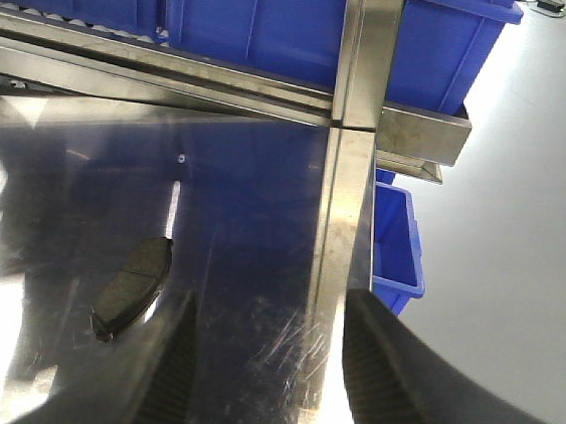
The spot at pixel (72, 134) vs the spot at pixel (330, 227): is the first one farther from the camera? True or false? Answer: True
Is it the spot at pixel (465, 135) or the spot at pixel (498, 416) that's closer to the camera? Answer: The spot at pixel (498, 416)
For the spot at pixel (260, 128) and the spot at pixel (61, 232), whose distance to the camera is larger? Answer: The spot at pixel (260, 128)
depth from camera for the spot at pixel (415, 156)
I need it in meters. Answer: About 0.737 m
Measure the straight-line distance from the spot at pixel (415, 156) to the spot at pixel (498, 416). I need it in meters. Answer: About 0.696 m
